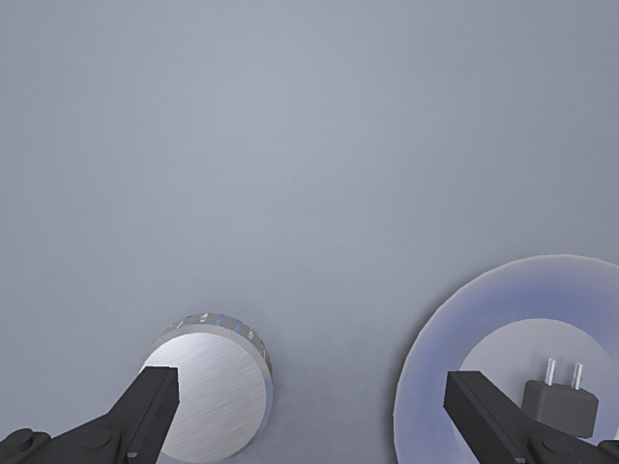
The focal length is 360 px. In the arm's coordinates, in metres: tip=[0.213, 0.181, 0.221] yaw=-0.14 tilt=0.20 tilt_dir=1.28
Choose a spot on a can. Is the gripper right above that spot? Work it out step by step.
Can: pixel (214, 387)
Spot straight below the gripper: (284, 288)
Offset right in the image ~ -0.041 m
Offset up in the image ~ -0.051 m
Image right, in the arm's axes = (cos(yaw), sin(yaw)) = (cos(-0.14), sin(-0.14)) = (0.990, -0.140)
Image up, in the arm's axes = (-sin(yaw), cos(yaw)) = (0.140, 0.990)
Move = offset right * image right + offset up * image up = -0.041 * (0.990, -0.140) + (-0.051) * (0.140, 0.990) = (-0.048, -0.045) m
Goal = tip + move = (0.213, 0.181) + (-0.048, -0.045) = (0.165, 0.136) m
Distance to move = sqrt((-0.048)**2 + (-0.045)**2) = 0.066 m
Lined up (within 0.02 m)? 0.066 >= 0.02, so no
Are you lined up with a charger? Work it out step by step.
Charger: pixel (561, 403)
Spot straight below the gripper: (284, 288)
Offset right in the image ~ 0.180 m
Offset up in the image ~ -0.069 m
Image right, in the arm's axes = (cos(yaw), sin(yaw)) = (cos(-0.14), sin(-0.14)) = (0.990, -0.140)
Image up, in the arm's axes = (-sin(yaw), cos(yaw)) = (0.140, 0.990)
Move = offset right * image right + offset up * image up = 0.180 * (0.990, -0.140) + (-0.069) * (0.140, 0.990) = (0.169, -0.094) m
Goal = tip + move = (0.213, 0.181) + (0.169, -0.094) = (0.382, 0.087) m
Distance to move = sqrt(0.169**2 + (-0.094)**2) = 0.193 m
Lined up (within 0.02 m)? 0.193 >= 0.02, so no
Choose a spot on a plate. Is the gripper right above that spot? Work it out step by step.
Plate: pixel (564, 329)
Spot straight below the gripper: (284, 288)
Offset right in the image ~ 0.195 m
Offset up in the image ~ -0.024 m
Image right, in the arm's axes = (cos(yaw), sin(yaw)) = (cos(-0.14), sin(-0.14)) = (0.990, -0.140)
Image up, in the arm's axes = (-sin(yaw), cos(yaw)) = (0.140, 0.990)
Move = offset right * image right + offset up * image up = 0.195 * (0.990, -0.140) + (-0.024) * (0.140, 0.990) = (0.190, -0.051) m
Goal = tip + move = (0.213, 0.181) + (0.190, -0.051) = (0.403, 0.130) m
Distance to move = sqrt(0.190**2 + (-0.051)**2) = 0.197 m
Lined up (within 0.02 m)? 0.197 >= 0.02, so no
